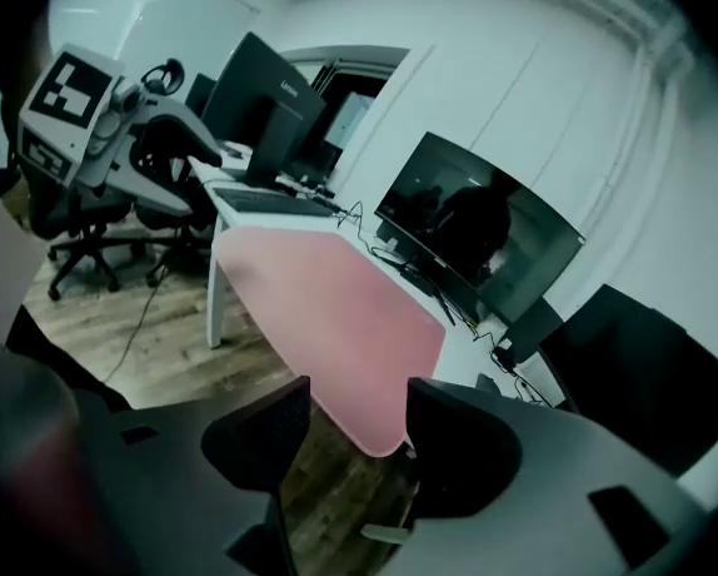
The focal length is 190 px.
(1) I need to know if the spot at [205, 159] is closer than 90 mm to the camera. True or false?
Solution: false
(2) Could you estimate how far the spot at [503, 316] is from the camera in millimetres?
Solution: Roughly 500 mm.
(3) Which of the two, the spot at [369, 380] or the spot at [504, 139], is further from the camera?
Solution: The spot at [504, 139] sits farther back.
